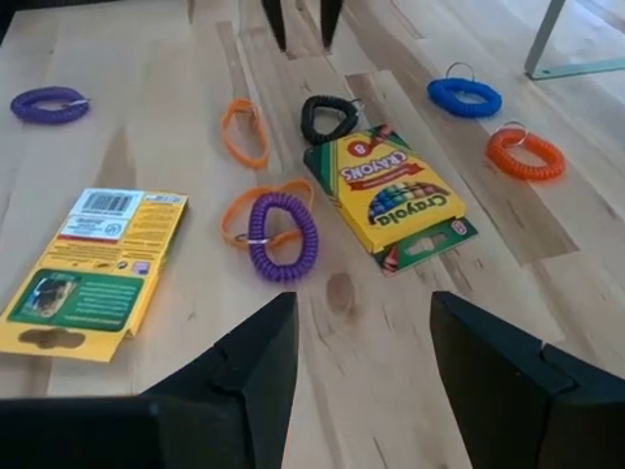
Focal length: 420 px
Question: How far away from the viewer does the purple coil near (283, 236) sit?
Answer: Maybe 26.2 cm.

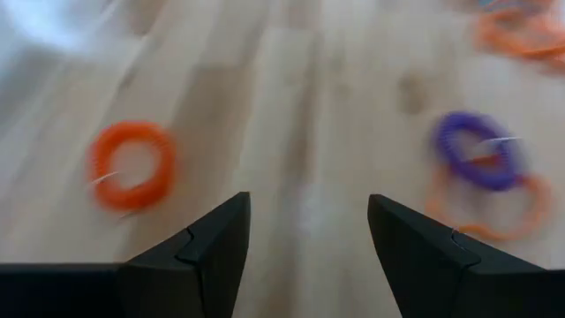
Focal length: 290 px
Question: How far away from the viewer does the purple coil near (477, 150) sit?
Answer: Maybe 16.8 cm.

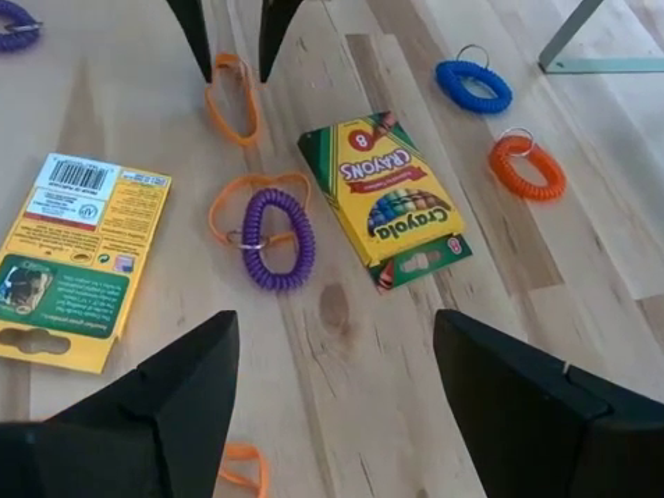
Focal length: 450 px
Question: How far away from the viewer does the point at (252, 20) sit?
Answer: Maybe 34.2 cm.

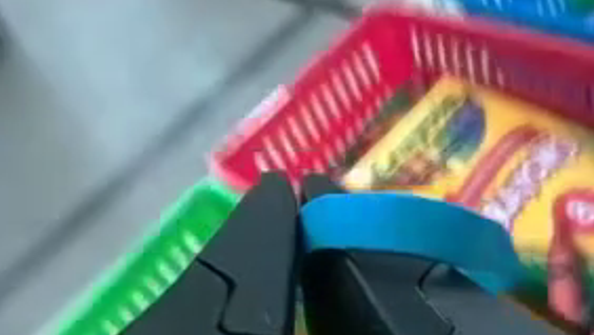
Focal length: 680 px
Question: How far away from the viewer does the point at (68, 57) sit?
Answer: Maybe 213.7 cm.

